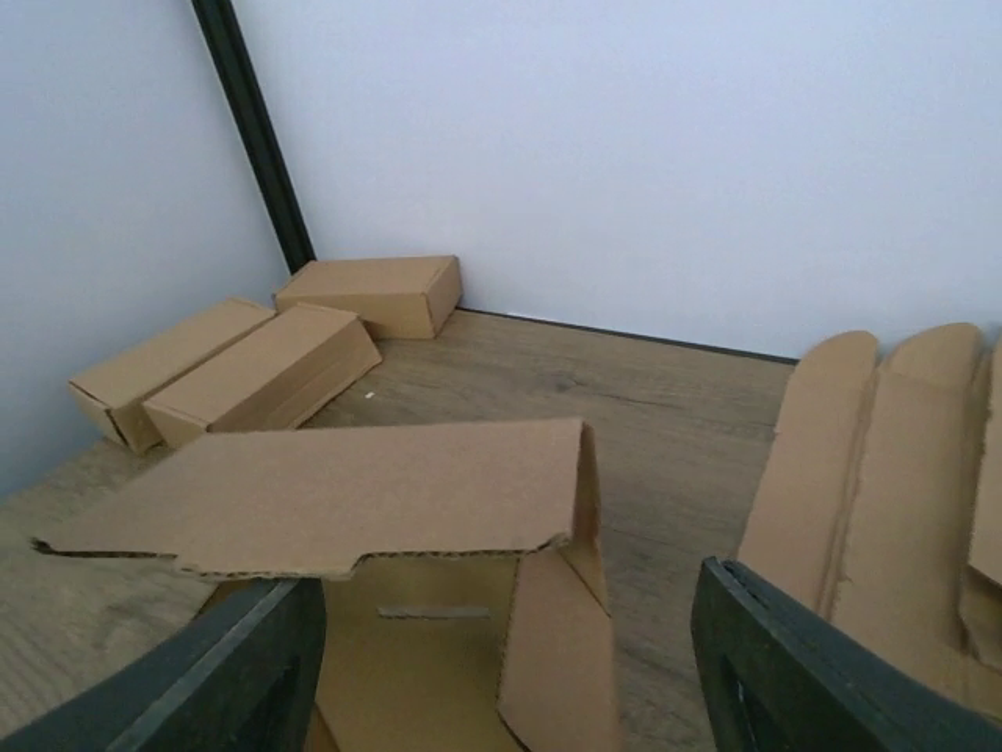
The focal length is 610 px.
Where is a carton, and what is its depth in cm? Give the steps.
Position in the image: (404, 298)
Endpoints: (274, 296), (459, 296)
Span in pixels = 459 − 274 = 185 px
Actual span ≈ 19.8 cm
Depth = focal length × actual span ÷ span in pixels = 610 × 19.8 ÷ 185 = 65.3 cm
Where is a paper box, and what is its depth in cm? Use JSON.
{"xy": [857, 531], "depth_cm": 35.1}
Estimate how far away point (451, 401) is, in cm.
54.0
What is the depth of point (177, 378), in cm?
55.0
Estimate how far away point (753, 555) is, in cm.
35.9
